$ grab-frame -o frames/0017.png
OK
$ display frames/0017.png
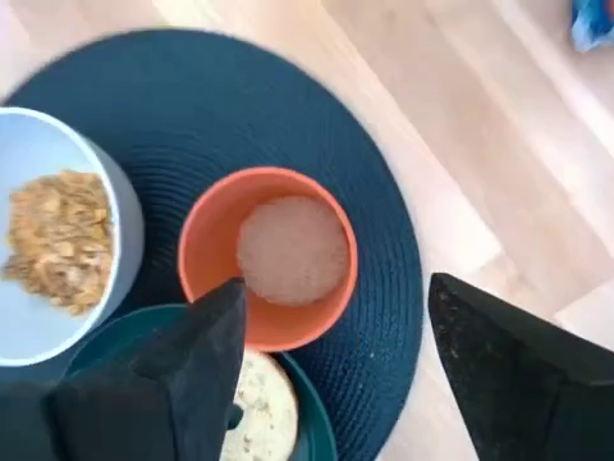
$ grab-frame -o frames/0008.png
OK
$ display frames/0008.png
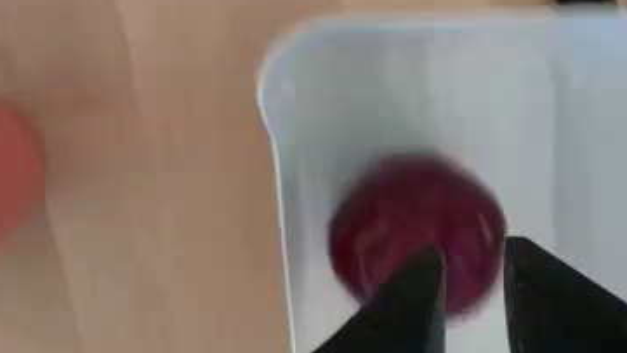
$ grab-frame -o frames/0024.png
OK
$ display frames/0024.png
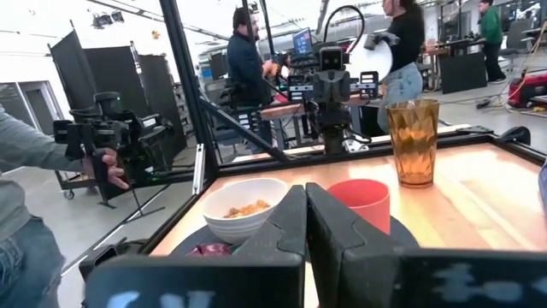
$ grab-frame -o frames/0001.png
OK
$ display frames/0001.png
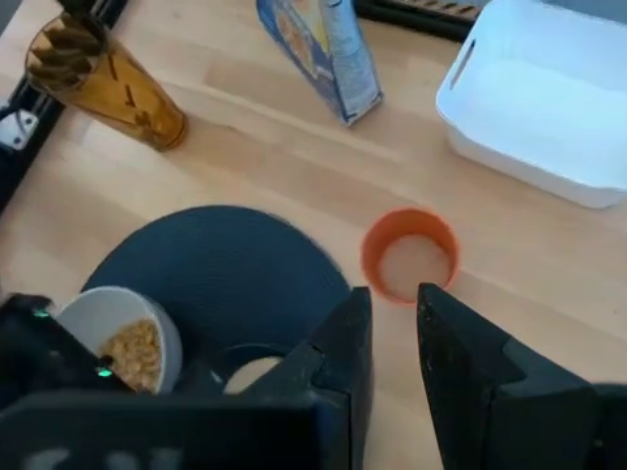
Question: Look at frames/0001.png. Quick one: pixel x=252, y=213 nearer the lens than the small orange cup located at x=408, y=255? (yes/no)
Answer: No.

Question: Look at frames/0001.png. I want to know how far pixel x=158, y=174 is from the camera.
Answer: From the lens, pixel x=158, y=174 is about 56.0 centimeters away.

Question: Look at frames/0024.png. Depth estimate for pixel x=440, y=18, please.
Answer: Pixel x=440, y=18 appears at a camera distance of 498.1 centimeters.

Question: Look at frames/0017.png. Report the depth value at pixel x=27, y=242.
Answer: Seen from the camera, pixel x=27, y=242 lies at a depth of 28.4 centimeters.

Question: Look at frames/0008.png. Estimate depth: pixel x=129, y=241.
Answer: Relative to the camera, pixel x=129, y=241 sits at a depth of 27.0 centimeters.

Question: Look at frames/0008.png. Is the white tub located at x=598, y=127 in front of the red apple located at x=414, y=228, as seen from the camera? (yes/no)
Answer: No.

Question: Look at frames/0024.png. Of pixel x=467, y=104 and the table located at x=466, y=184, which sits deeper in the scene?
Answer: Depth comparison of pixel x=467, y=104 and the table located at x=466, y=184: the farther is pixel x=467, y=104.

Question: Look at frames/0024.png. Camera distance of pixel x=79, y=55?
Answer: Pixel x=79, y=55 has a depth from the camera of 244.2 centimeters.

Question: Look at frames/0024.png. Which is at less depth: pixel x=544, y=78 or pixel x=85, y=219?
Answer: Of pixel x=544, y=78 and pixel x=85, y=219, the camera is closer to pixel x=85, y=219.

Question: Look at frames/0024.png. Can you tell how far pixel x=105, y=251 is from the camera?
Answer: The picture puts pixel x=105, y=251 at a depth of 41.3 centimeters.

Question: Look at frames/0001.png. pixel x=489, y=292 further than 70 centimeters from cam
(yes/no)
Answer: No.

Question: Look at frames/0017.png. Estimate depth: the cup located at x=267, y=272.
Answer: The distance from the camera to the cup located at x=267, y=272 is 27.6 centimeters.

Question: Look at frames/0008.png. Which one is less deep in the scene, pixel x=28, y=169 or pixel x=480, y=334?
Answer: Between pixel x=28, y=169 and pixel x=480, y=334, the one that comes first in depth is pixel x=28, y=169.

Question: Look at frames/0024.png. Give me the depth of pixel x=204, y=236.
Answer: The depth at pixel x=204, y=236 is 49.7 centimeters.

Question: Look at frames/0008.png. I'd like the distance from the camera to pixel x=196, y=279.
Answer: Looking through the camera, pixel x=196, y=279 is about 27.5 centimeters away.

